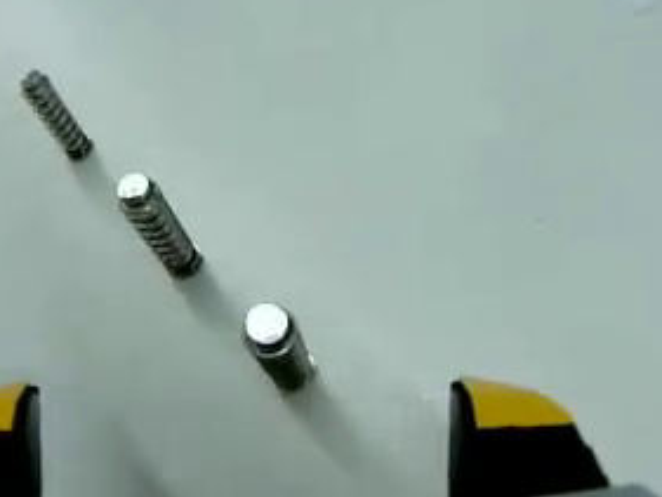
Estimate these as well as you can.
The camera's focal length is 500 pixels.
When pixel 1,295 and pixel 102,95 are compared by camera distance, the farther is pixel 102,95.
In camera coordinates, pixel 111,189 has a depth of 23 cm.
The distance between the lens and pixel 401,135 is 23 cm.
The distance from the camera to pixel 455,36 is 26 cm.
